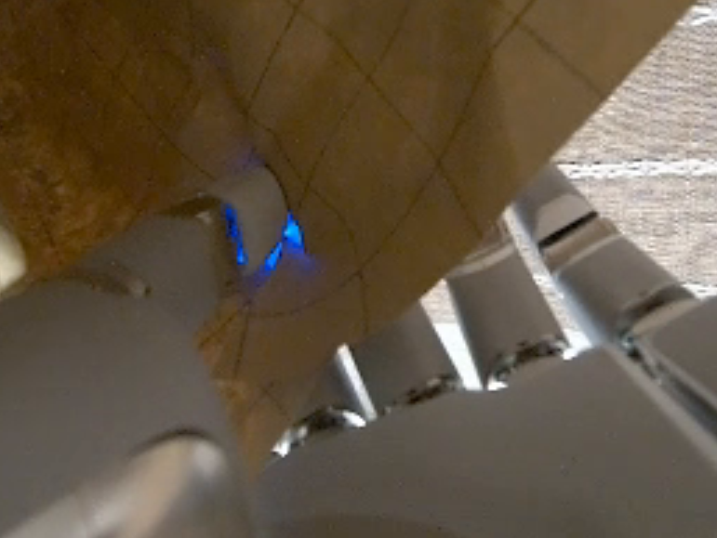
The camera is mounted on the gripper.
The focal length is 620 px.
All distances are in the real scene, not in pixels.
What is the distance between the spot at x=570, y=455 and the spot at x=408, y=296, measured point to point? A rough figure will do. 0.06 m
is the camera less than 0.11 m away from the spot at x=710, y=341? yes
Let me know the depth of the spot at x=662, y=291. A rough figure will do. 0.09 m
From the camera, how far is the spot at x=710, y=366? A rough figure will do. 0.07 m
